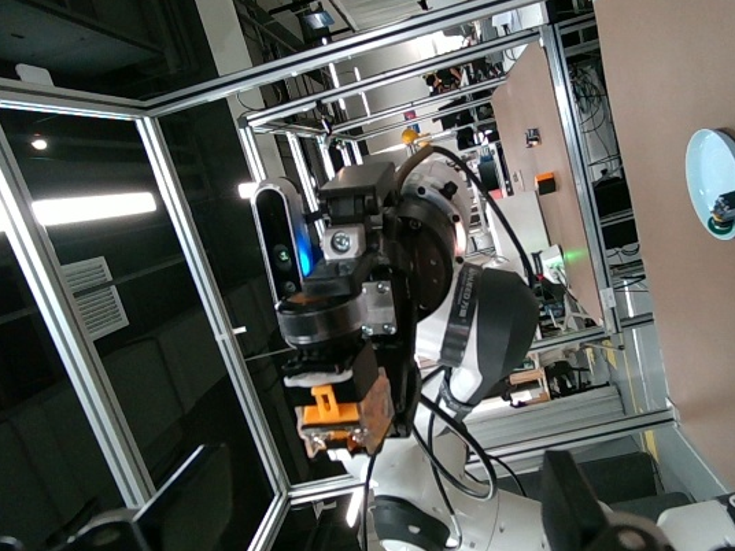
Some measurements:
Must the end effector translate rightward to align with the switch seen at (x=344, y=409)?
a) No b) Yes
a
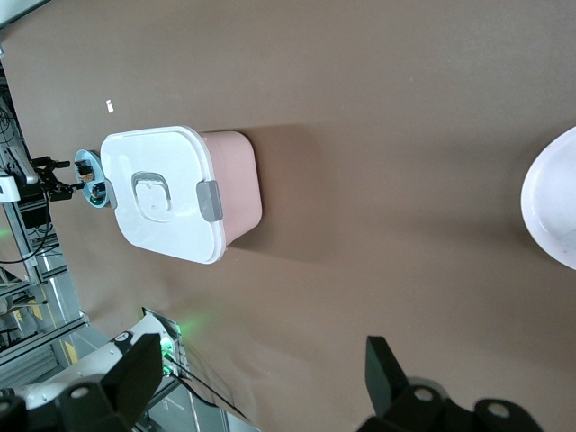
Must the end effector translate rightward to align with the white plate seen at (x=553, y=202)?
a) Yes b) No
a
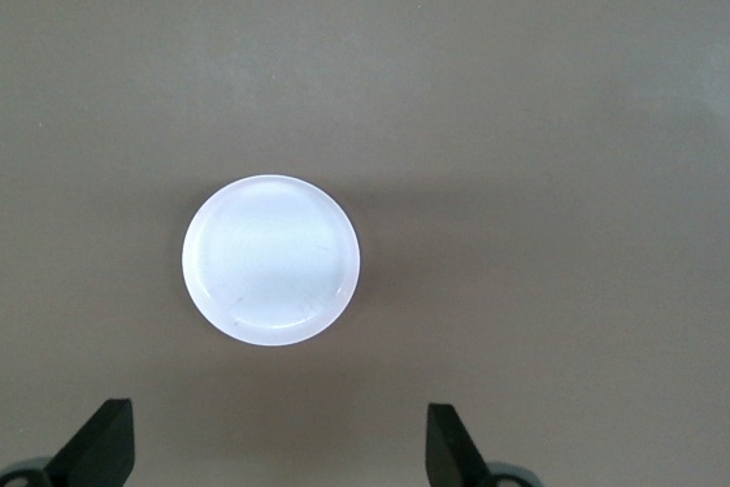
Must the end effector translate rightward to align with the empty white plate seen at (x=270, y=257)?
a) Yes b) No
b
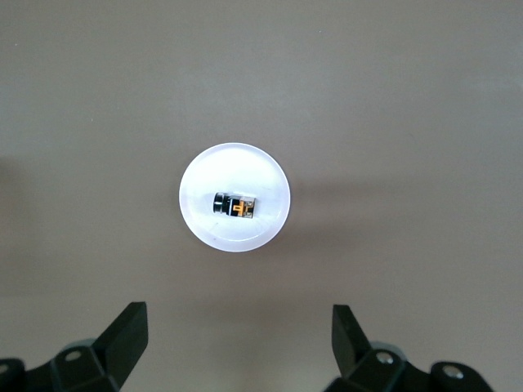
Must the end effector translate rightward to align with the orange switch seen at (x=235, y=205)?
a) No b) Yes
a
